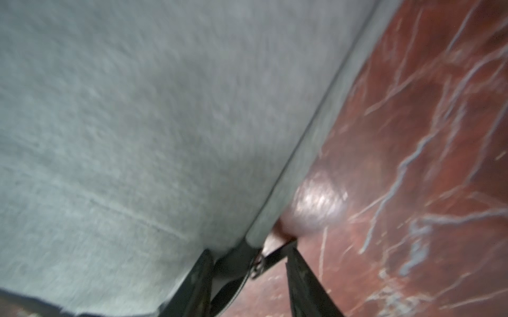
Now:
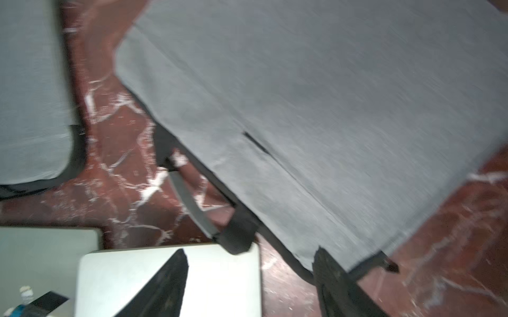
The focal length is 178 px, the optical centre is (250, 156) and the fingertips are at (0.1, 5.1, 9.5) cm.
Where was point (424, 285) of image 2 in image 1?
[395, 240]
